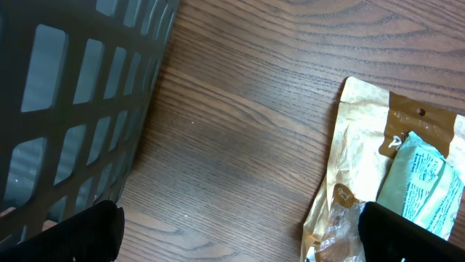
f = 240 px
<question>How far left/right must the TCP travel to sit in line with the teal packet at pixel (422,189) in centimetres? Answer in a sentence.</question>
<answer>It comes to 15.7cm to the right.</answer>
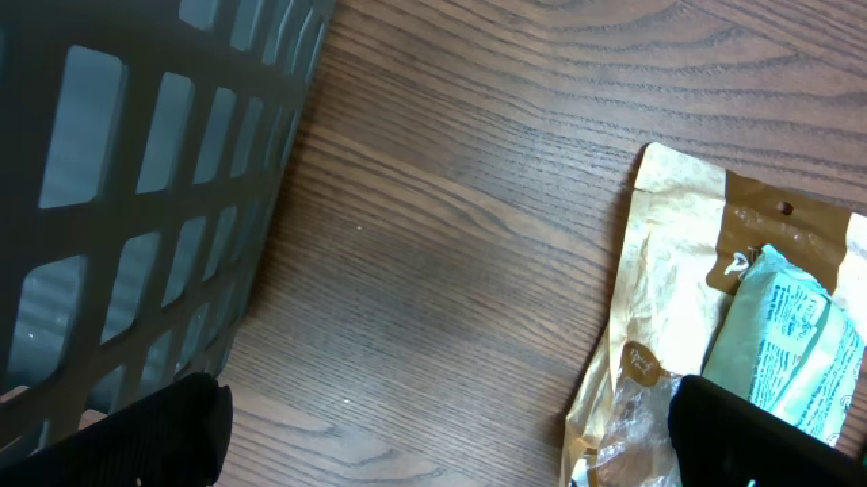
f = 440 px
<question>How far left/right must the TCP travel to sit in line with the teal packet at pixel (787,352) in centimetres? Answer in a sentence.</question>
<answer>It comes to 15.7cm to the right.</answer>
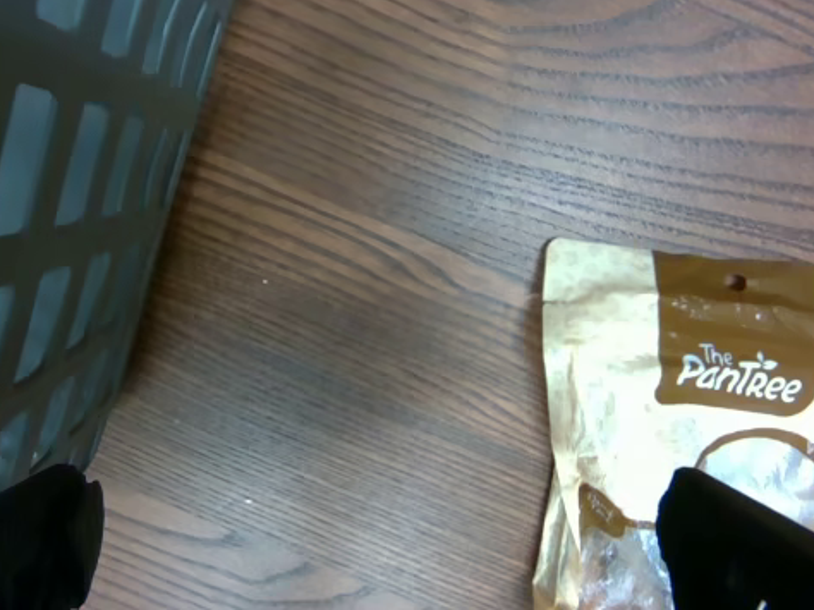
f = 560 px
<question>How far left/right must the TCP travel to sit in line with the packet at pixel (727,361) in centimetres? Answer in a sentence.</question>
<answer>It comes to 15.2cm to the right.</answer>
